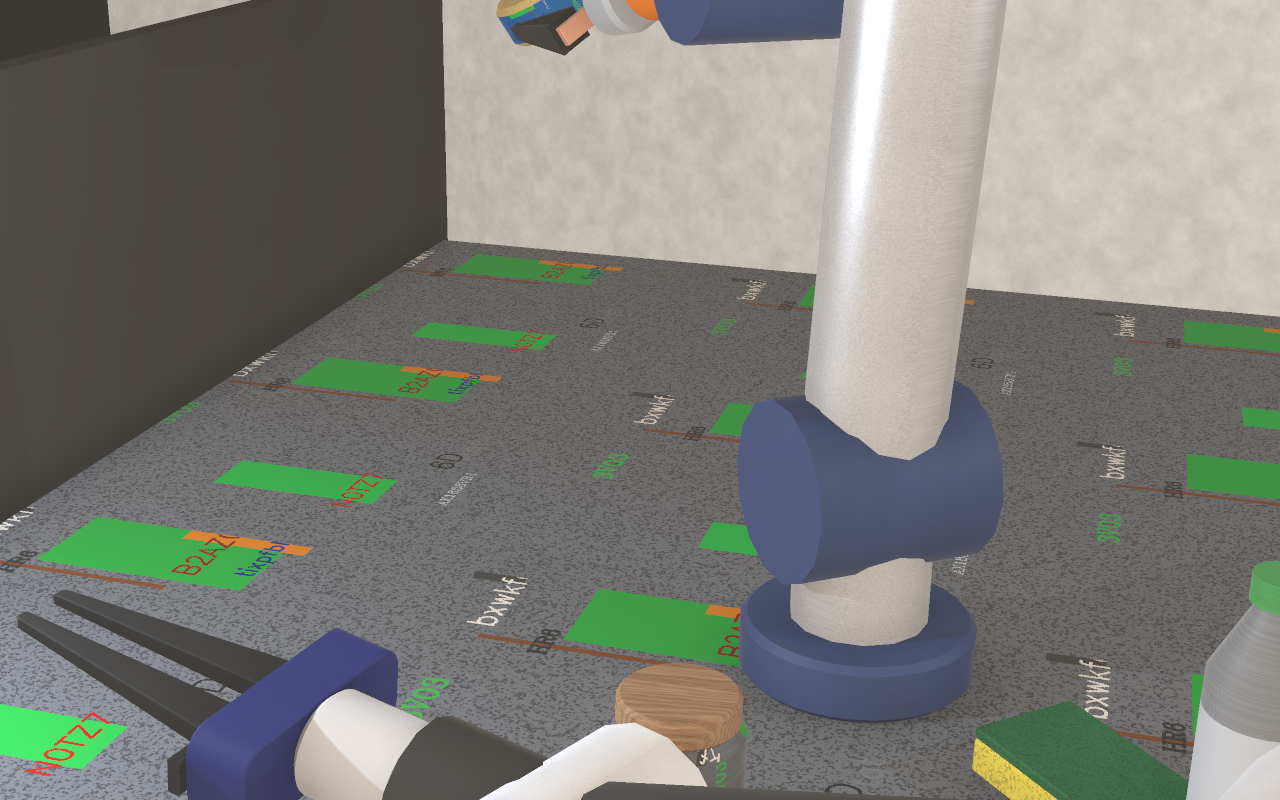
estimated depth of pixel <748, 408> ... 144 centimetres
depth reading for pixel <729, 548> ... 118 centimetres
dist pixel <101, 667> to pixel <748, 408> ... 81 centimetres
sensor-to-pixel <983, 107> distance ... 87 centimetres
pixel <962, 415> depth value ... 96 centimetres
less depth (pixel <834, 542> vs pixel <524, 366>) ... pixel <834, 542>
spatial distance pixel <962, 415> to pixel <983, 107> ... 18 centimetres
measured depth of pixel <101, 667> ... 70 centimetres
